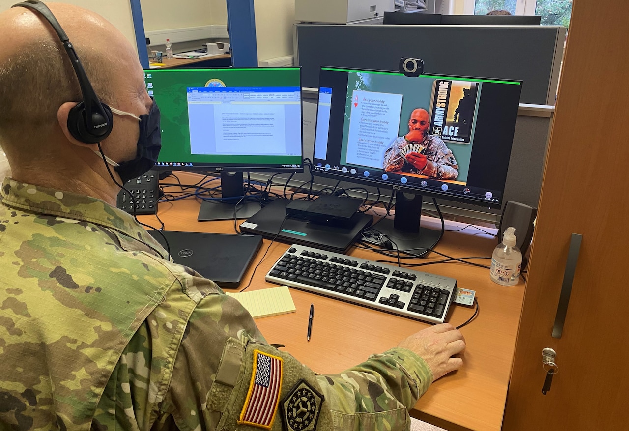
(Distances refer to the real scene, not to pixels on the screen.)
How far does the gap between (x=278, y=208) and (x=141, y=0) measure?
379cm

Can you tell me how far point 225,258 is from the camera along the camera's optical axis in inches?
49.6

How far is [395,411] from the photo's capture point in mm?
810

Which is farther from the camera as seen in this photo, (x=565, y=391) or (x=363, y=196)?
(x=363, y=196)

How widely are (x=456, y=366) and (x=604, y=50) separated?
595 millimetres

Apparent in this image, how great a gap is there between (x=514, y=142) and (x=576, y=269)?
0.68 meters

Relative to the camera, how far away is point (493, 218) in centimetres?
147

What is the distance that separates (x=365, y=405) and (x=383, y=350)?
0.18 meters

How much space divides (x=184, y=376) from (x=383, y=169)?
887mm

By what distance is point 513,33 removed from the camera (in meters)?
1.78

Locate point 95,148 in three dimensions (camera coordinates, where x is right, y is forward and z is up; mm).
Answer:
(-348, 734, 107)

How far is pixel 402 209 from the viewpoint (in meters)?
1.40

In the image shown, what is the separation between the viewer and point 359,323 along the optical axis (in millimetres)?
1037

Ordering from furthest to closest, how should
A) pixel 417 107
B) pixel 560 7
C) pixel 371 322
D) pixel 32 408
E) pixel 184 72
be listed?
pixel 560 7, pixel 184 72, pixel 417 107, pixel 371 322, pixel 32 408

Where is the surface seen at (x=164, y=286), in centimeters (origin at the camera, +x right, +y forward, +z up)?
(-21, 63, -10)

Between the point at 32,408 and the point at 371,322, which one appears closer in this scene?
the point at 32,408

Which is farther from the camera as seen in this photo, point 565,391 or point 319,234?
point 319,234

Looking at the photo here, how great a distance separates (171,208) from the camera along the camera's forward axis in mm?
1637

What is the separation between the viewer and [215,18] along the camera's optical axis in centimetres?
546

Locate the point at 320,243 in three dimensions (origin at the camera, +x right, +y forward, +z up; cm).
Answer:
(2, 133, -8)

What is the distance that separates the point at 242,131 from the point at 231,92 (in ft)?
0.42

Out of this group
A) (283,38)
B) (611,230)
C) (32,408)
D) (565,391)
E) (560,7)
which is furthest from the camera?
(560,7)

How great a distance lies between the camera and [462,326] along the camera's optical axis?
1024 mm
